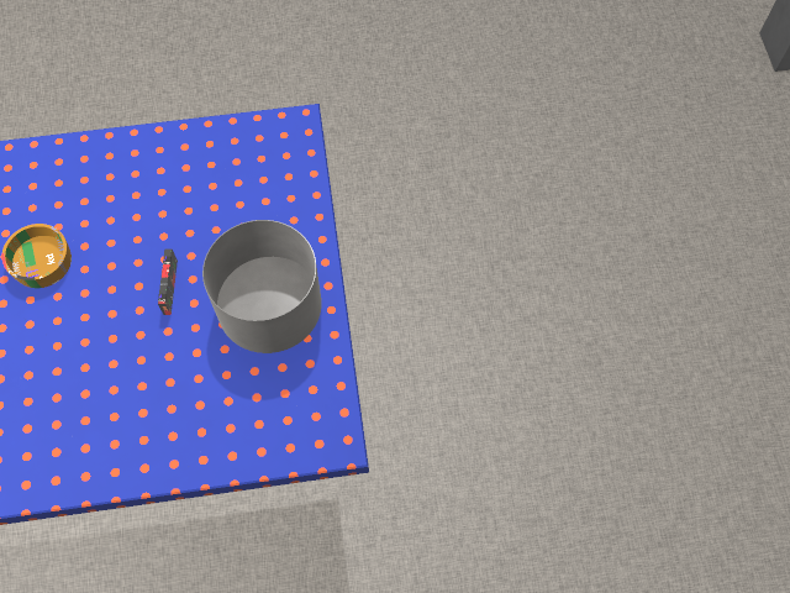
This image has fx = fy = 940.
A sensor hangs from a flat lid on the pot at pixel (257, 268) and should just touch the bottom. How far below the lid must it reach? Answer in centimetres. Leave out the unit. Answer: 9
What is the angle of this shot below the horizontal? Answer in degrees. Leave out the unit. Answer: 65
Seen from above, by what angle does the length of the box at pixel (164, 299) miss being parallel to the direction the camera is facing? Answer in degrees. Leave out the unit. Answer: 0
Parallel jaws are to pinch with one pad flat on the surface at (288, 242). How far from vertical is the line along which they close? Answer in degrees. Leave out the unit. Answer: 90
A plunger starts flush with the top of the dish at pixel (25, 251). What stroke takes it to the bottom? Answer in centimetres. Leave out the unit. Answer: 2
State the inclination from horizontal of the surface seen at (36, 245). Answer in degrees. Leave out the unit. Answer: 1
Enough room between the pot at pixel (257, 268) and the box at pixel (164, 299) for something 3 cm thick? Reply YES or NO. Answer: YES
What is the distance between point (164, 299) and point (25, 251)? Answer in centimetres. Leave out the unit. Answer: 21
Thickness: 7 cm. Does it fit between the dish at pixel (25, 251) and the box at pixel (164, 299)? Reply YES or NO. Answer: YES
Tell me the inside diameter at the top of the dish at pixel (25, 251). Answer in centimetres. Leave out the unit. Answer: 7
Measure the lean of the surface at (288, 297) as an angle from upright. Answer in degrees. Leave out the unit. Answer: 90
